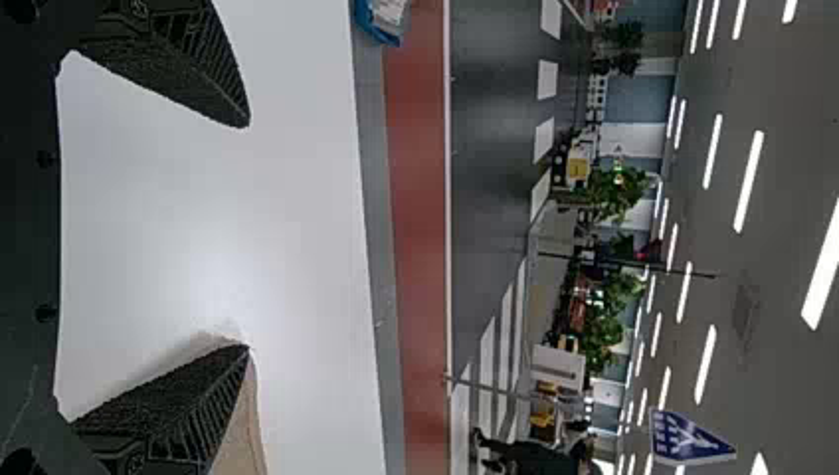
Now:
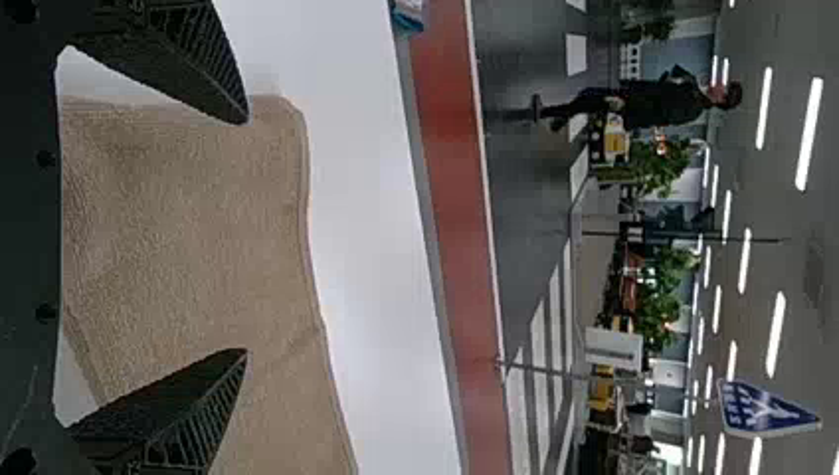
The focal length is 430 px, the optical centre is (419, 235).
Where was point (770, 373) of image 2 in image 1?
[698, 399]
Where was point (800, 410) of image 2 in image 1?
[719, 442]
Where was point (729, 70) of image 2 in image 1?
[685, 111]
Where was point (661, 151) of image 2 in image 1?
[618, 181]
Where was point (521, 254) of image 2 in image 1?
[477, 271]
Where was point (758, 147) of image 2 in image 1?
[705, 186]
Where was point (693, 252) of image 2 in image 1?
[640, 278]
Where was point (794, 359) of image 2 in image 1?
[719, 388]
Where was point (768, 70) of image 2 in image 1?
[719, 116]
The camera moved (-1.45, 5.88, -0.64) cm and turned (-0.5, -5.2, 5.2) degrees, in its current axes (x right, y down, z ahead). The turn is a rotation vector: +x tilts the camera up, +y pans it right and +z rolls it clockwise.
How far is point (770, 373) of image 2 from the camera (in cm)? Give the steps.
Match in image 1: (698, 399)
Lens distortion: small
Without the rotation = (698, 399) rotated by (0.5, 5.2, -5.2) degrees = (771, 376)
Parallax in y = 376 - 373 = 3 px, too small to triangulate
Estimated depth: about 587.9 cm
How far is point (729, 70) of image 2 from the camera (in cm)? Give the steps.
Match in image 1: (685, 111)
Lens distortion: small
Without the rotation = (685, 111) rotated by (0.5, 5.2, -5.2) degrees = (729, 72)
Parallax in y = 72 - 70 = 2 px, too small to triangulate
Estimated depth: about 993.6 cm
